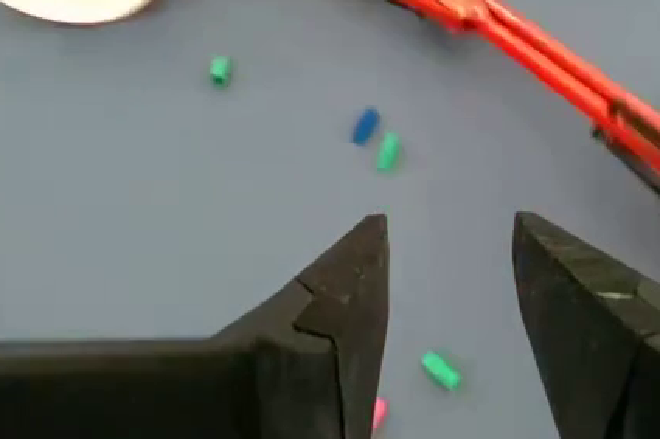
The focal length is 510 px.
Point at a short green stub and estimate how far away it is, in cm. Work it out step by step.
Pixel: (438, 368)
Edge pixels: (424, 354), (457, 387)
Size in the image = sqrt((457 - 424)**2 + (387 - 354)**2) = 47 px
Real size ~ 2.5 cm
Depth = focal length * real size / size in the image = 510 * 2.5 / 47 = 27.1 cm
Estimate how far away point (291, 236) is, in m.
0.308
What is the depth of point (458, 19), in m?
0.331
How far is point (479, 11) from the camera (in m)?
0.334
